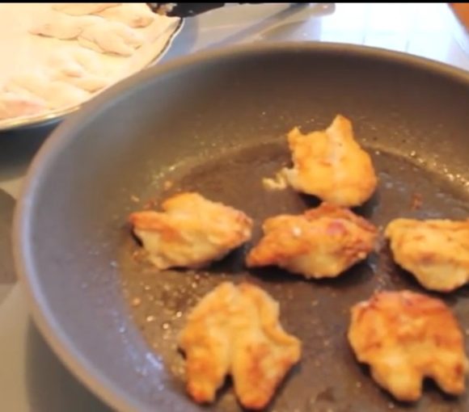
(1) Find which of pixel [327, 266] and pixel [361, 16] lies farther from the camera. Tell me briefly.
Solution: Farther: pixel [361, 16]
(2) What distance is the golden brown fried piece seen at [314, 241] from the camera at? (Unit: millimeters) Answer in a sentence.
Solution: It's roughly 588 millimetres from the lens.
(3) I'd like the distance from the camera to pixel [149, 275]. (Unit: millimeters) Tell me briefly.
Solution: Looks like 596 millimetres.
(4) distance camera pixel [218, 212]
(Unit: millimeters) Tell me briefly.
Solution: 603 millimetres from the camera.
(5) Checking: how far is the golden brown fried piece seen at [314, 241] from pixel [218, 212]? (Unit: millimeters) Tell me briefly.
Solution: Somewhere around 51 millimetres.
